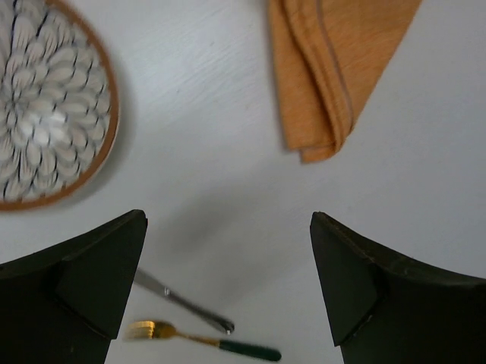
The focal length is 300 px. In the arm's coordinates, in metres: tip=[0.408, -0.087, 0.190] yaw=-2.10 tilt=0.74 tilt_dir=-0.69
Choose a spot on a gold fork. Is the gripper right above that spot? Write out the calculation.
Gold fork: at (162, 330)
Spot straight below the gripper: (210, 175)
Error right in the picture ≈ -0.058 m
Error up in the picture ≈ -0.181 m
Picture right, in the arm's axes = (cos(yaw), sin(yaw)) = (cos(-2.10), sin(-2.10)) = (-0.505, -0.863)
Picture up, in the arm's axes = (-sin(yaw), cos(yaw)) = (0.863, -0.505)
Move = error right · picture right + error up · picture up = -0.058 · (-0.505, -0.863) + (-0.181) · (0.863, -0.505) = (-0.127, 0.141) m
Goal = tip + move = (0.408, -0.087) + (-0.127, 0.141) = (0.281, 0.054) m
Distance to move = √((-0.127)² + 0.141²) = 0.190 m
Lined up (within 0.02 m)? 0.190 ≥ 0.02, so no
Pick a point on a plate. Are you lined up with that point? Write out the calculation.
Plate: at (59, 98)
Spot straight below the gripper: (210, 175)
Error right in the picture ≈ -0.144 m
Error up in the picture ≈ 0.077 m
Picture right, in the arm's axes = (cos(yaw), sin(yaw)) = (cos(-2.10), sin(-2.10)) = (-0.505, -0.863)
Picture up, in the arm's axes = (-sin(yaw), cos(yaw)) = (0.863, -0.505)
Move = error right · picture right + error up · picture up = -0.144 · (-0.505, -0.863) + 0.077 · (0.863, -0.505) = (0.139, 0.085) m
Goal = tip + move = (0.408, -0.087) + (0.139, 0.085) = (0.547, -0.002) m
Distance to move = √(0.139² + 0.085²) = 0.163 m
Lined up (within 0.02 m)? 0.163 ≥ 0.02, so no
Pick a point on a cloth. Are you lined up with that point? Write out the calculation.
Cloth: at (335, 45)
Spot straight below the gripper: (210, 175)
Error right in the picture ≈ 0.121 m
Error up in the picture ≈ 0.128 m
Picture right, in the arm's axes = (cos(yaw), sin(yaw)) = (cos(-2.10), sin(-2.10)) = (-0.505, -0.863)
Picture up, in the arm's axes = (-sin(yaw), cos(yaw)) = (0.863, -0.505)
Move = error right · picture right + error up · picture up = 0.121 · (-0.505, -0.863) + 0.128 · (0.863, -0.505) = (0.049, -0.169) m
Goal = tip + move = (0.408, -0.087) + (0.049, -0.169) = (0.457, -0.256) m
Distance to move = √(0.049² + (-0.169)²) = 0.176 m
Lined up (within 0.02 m)? 0.176 ≥ 0.02, so no
